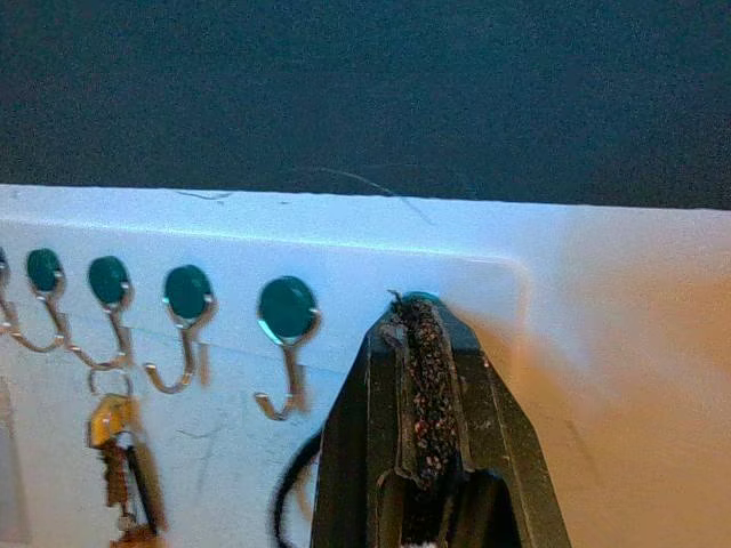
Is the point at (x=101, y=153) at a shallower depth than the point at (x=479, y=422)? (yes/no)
no
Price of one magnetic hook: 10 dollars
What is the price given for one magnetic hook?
One magnetic hook is priced at 10 dollars.
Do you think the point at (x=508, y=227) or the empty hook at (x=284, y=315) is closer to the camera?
the point at (x=508, y=227)
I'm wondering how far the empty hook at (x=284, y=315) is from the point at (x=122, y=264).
6.9 cm
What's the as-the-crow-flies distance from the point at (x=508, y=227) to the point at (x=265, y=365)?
7.9 cm
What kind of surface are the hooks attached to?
They are on a white, upright panel that looks like a board or the side of an appliance.
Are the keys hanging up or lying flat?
Hanging up
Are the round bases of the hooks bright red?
No, they are dark green or teal.
